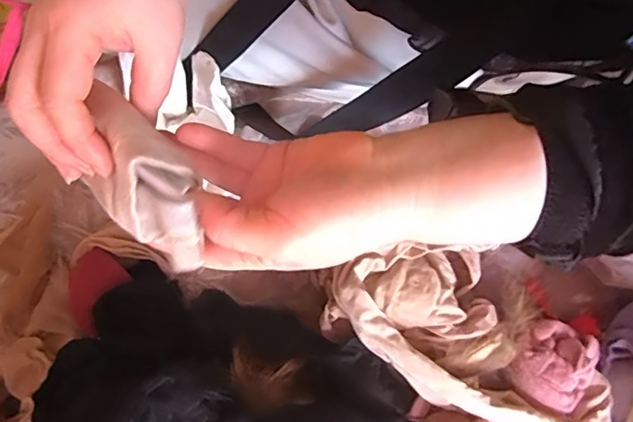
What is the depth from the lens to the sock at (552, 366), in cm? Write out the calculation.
Opposite edges: (571, 325), (536, 403)
Physical size across the view: about 6.5 cm
Apparent size = sqrt((571 - 536)^2 + (403 - 325)^2) = 85 px
Focal length: about 520 px
Distance from the camera = focal length * physical size / apparent size = 520 * 6.5 / 85 = 39.8 cm
